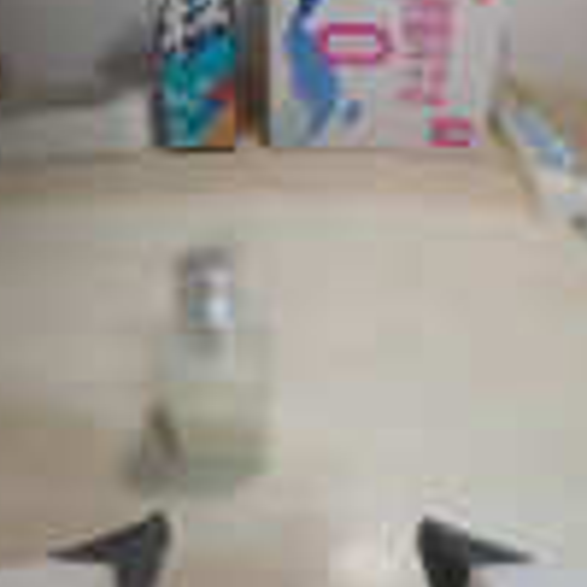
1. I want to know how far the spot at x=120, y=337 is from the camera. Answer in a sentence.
It's roughly 31.1 centimeters from the lens.
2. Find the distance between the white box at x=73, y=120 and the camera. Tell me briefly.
Roughly 47.5 centimeters from the viewpoint.
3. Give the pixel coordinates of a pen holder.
There isn't a pen holder in this view.
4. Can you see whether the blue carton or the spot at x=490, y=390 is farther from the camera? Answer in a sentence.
The blue carton is the farther one.
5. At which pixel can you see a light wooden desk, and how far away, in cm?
x=507, y=366, 29.4 centimeters
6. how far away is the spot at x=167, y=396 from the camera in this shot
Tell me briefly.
Approximately 21.2 centimeters.
